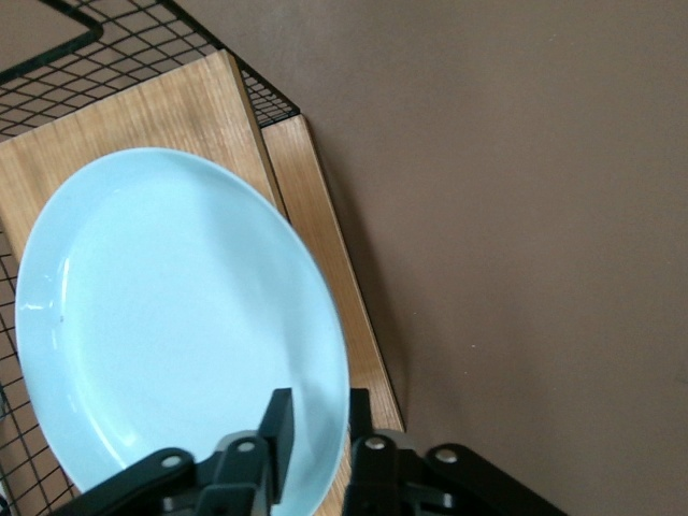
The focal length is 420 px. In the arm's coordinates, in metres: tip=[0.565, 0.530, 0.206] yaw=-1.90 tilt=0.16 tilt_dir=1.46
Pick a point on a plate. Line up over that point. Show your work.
Plate: pixel (162, 334)
Where the gripper would land: (319, 409)
Offset right in the image ≈ -0.083 m
Offset up in the image ≈ 0.018 m
Image right, in the arm's axes = (cos(yaw), sin(yaw)) = (cos(-1.90), sin(-1.90)) = (-0.323, -0.946)
Image up, in the arm's axes = (-sin(yaw), cos(yaw)) = (0.946, -0.323)
Move = offset right × image right + offset up × image up = -0.083 × (-0.323, -0.946) + 0.018 × (0.946, -0.323) = (0.044, 0.073) m
Target = tip + move = (0.565, 0.530) + (0.044, 0.073) = (0.609, 0.603) m
Distance to move = √(0.044² + 0.073²) = 0.085 m
Lined up before moving (within 0.02 m)? 0.085 ≥ 0.02, so no
